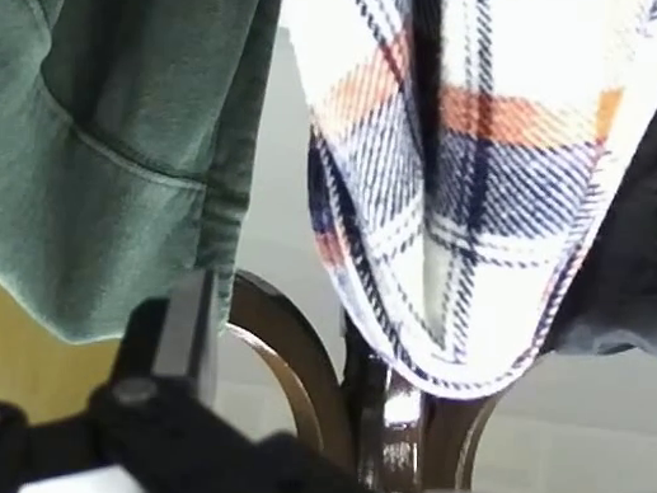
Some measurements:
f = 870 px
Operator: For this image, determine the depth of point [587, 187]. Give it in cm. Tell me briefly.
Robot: Close to 22.2cm.
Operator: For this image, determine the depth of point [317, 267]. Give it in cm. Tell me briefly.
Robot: Close to 257.3cm.
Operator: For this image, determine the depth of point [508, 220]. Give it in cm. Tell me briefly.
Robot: Close to 22.2cm.
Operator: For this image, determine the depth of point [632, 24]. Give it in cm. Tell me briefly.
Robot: Close to 20.6cm.
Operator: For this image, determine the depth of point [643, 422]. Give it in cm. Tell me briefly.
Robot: Close to 288.2cm.
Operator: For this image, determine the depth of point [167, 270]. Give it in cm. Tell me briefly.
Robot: Close to 30.3cm.
